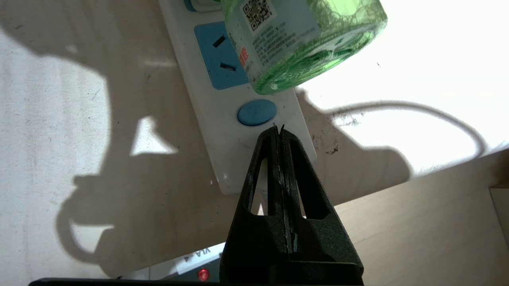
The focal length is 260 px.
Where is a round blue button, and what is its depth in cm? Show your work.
Position in the image: (257, 112)
Opposite edges: (237, 119), (276, 106)
Apparent span = √((276 - 237)² + (119 - 106)²) = 41 px
Physical span ≈ 2.5 cm
Depth = focal length × physical span / apparent span = 260 × 2.5 / 41 = 15.9 cm
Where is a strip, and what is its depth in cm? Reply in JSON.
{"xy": [223, 131], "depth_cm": 14.2}
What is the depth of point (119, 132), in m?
0.124
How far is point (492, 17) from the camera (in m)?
0.243
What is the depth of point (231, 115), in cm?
14.5
